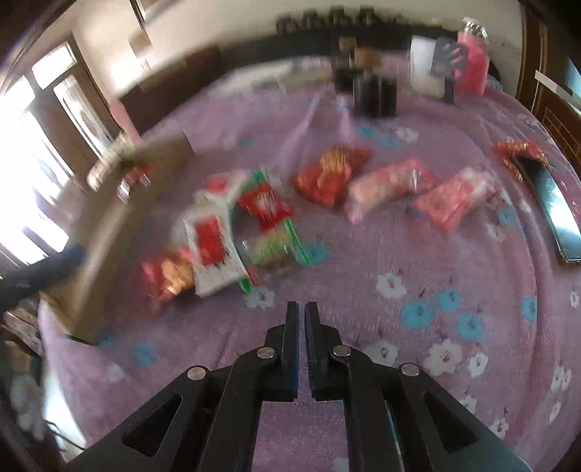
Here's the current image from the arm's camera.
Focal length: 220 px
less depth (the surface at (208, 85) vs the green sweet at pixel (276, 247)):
The green sweet at pixel (276, 247).
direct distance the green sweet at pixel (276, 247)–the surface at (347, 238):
52 millimetres.
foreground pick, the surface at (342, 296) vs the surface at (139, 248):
The surface at (342, 296).
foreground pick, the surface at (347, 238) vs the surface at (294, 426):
The surface at (294, 426).
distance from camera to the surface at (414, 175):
167 millimetres.
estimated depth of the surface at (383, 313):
129 millimetres.
